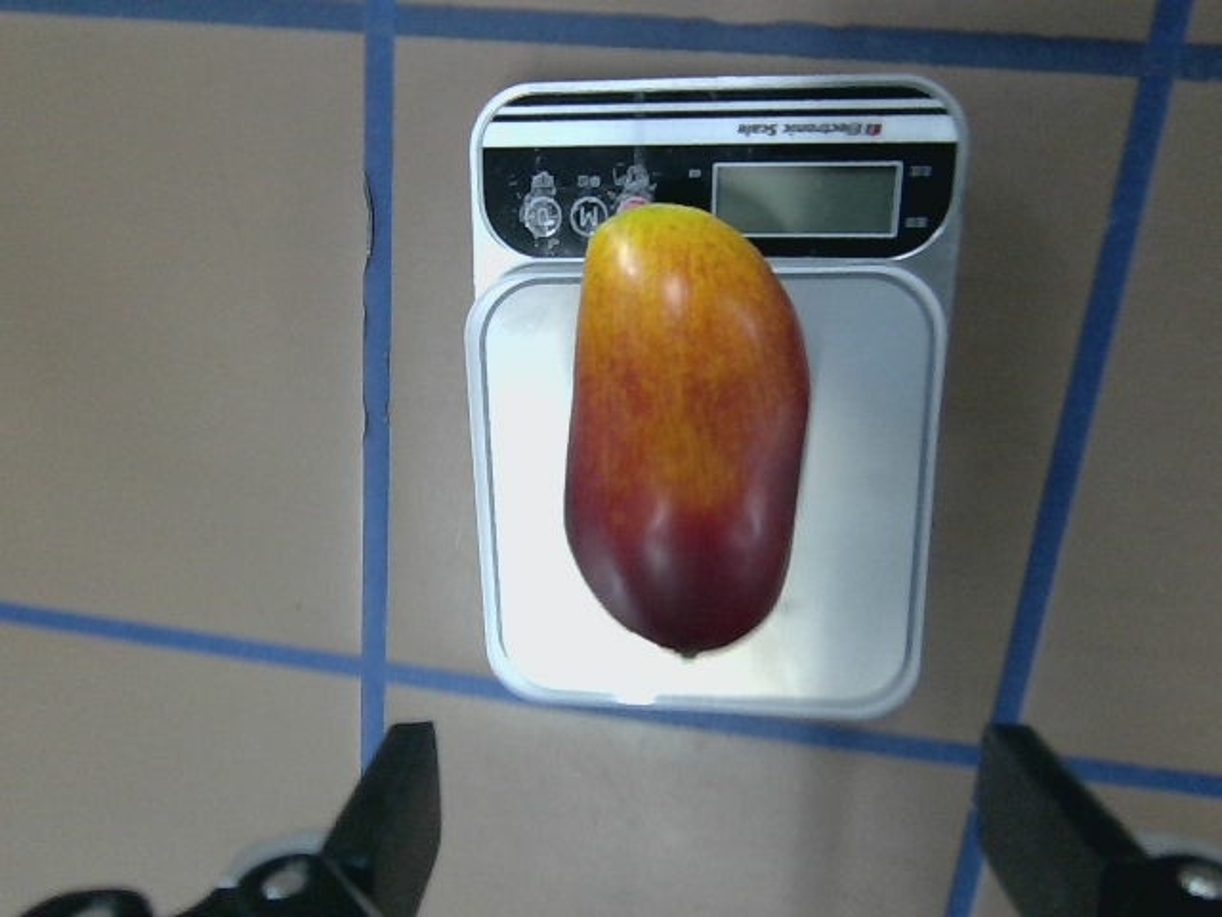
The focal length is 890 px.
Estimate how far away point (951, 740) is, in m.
0.323
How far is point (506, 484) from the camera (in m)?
0.282
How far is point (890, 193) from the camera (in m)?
0.257
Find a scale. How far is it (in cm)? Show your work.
Position in the image: (833, 170)
Endpoints: (705, 709), (719, 78)
Size in the image = sqrt((719 - 705)^2 + (709 - 78)^2) = 631 px
True size: about 19.7 cm
Distance = focal length * true size / size in the image = 890 * 19.7 / 631 = 27.8 cm
